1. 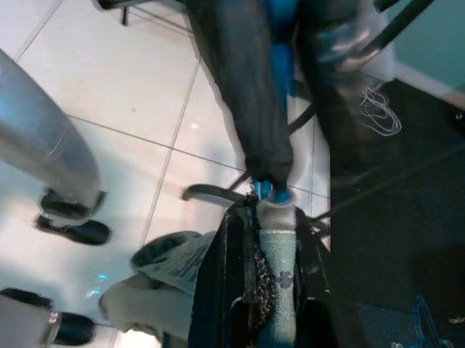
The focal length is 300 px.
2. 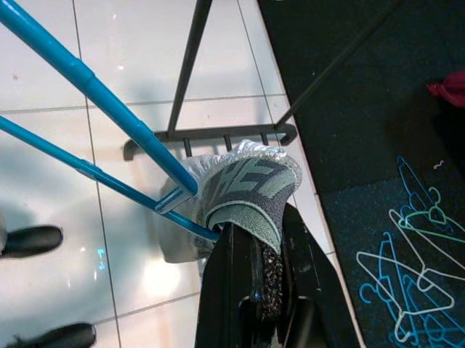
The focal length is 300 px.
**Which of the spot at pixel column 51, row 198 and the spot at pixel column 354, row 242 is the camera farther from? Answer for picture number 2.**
the spot at pixel column 354, row 242

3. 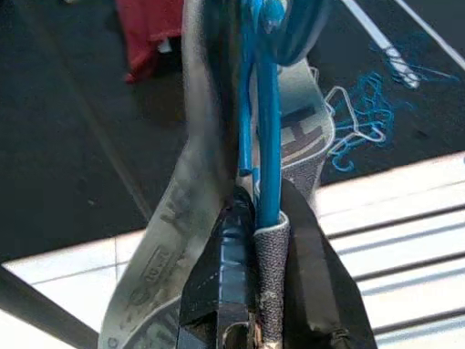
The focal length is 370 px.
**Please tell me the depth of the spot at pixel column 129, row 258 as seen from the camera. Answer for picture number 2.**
0.758 m

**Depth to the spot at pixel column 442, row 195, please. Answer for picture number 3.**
1.032 m

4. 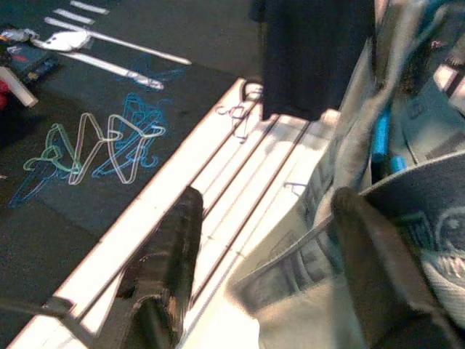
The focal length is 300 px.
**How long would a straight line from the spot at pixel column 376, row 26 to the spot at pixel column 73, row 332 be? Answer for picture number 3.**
1.499 m

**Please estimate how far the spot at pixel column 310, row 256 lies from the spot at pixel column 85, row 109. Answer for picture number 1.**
1.036 m

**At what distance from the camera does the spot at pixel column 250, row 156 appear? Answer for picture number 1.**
0.080 m

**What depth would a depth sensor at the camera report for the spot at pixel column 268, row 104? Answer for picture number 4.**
0.984 m

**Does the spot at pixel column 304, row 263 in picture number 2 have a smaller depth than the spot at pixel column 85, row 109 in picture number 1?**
yes

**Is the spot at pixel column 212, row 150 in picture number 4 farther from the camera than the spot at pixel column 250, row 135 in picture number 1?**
yes

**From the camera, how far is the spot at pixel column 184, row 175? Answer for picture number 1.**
0.987 m

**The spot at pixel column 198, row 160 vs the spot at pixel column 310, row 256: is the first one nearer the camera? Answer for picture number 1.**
no

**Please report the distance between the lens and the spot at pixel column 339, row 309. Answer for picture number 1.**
0.065 m

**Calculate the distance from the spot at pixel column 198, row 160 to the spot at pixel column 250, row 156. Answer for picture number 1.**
0.952 m

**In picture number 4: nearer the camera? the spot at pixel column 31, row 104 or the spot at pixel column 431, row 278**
the spot at pixel column 431, row 278

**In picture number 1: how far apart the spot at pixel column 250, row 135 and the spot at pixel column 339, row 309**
0.046 m

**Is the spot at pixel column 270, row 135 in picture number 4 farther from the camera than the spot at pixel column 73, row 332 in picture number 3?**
yes

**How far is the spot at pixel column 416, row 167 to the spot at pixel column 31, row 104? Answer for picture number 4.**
1.591 m

